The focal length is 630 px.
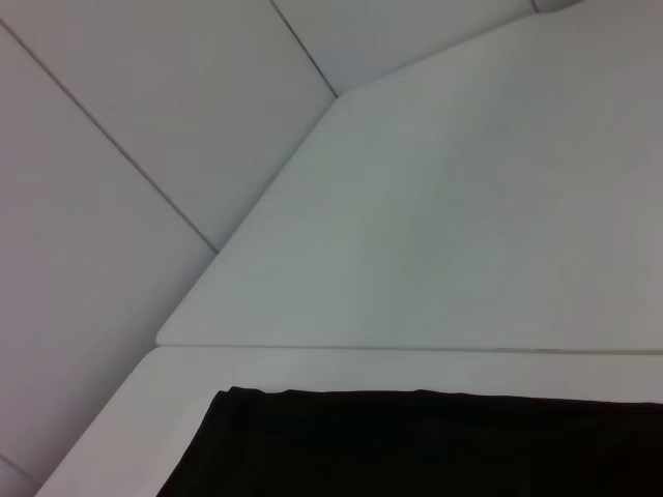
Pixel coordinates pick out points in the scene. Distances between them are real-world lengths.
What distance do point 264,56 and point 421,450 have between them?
2.586 ft

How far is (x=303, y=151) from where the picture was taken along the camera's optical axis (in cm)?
106.8

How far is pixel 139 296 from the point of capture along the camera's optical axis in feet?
2.968

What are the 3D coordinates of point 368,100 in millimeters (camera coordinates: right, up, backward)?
(52, 252, -1054)

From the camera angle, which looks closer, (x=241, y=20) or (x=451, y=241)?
(x=451, y=241)

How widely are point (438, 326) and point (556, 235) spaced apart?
12.4 centimetres

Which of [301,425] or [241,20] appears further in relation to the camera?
[241,20]

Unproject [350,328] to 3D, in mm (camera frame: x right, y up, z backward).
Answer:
(13, -75, -603)

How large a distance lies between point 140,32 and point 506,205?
1.964ft

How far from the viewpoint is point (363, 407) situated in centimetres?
51.3

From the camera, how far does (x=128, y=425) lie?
73.4 cm

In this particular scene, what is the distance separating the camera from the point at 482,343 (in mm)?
484

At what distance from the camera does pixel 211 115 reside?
983 millimetres

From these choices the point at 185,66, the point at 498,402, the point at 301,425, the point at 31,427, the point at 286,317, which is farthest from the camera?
the point at 185,66

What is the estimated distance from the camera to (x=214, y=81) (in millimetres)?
988

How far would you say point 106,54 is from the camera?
869 mm

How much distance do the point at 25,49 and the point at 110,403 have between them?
461 millimetres

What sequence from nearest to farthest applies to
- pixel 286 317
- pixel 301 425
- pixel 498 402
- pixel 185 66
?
pixel 498 402, pixel 301 425, pixel 286 317, pixel 185 66

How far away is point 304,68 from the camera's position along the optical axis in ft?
3.656

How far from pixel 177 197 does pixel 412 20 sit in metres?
0.455

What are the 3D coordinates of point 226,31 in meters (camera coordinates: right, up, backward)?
(-0.176, 0.348, -1.002)

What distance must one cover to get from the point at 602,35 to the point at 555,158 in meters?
0.226

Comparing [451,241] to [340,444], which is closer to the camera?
[340,444]
